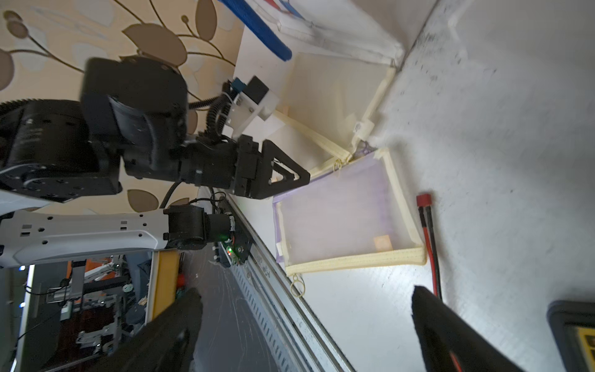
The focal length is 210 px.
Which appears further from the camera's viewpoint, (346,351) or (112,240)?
(112,240)

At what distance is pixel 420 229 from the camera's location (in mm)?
218

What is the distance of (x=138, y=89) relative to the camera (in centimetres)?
17.4

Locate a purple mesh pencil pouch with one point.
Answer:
(341,219)

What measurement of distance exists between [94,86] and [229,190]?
147 mm

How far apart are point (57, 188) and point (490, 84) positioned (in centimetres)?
41.1

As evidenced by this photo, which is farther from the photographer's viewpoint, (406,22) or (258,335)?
(258,335)

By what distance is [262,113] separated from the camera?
0.286 m

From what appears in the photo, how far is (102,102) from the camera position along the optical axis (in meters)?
0.168

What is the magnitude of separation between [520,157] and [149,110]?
30.9 cm

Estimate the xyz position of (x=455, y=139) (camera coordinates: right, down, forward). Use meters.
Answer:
(0.148, -0.039, 0.202)

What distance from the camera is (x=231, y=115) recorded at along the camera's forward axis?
0.276 metres

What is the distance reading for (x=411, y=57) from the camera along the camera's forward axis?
0.779 feet

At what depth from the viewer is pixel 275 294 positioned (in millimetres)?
393

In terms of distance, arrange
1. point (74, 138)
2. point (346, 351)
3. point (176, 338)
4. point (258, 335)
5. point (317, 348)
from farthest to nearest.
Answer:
1. point (258, 335)
2. point (317, 348)
3. point (346, 351)
4. point (74, 138)
5. point (176, 338)

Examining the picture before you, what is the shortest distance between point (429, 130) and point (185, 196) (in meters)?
0.830

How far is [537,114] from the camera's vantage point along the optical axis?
16.4 cm

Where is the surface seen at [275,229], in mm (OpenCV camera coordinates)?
(-51, 85, 402)
